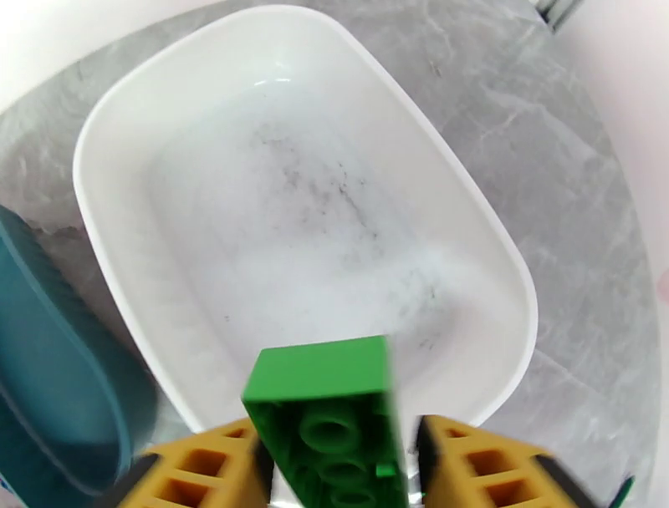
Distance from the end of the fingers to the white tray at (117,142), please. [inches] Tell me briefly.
Around 7.4 in, I'd say.

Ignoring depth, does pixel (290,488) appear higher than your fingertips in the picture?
No.

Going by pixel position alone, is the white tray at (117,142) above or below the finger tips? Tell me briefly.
In the image, the white tray at (117,142) is above the finger tips.

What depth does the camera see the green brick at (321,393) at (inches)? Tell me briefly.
About 2.7 in from the camera.

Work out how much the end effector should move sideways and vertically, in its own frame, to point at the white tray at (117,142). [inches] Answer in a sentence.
Move the gripper 5.2 in left and 2.7 in up.

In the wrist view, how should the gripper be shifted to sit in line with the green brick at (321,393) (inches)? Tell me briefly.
Roughly 0.3 in left and 1.1 in up.

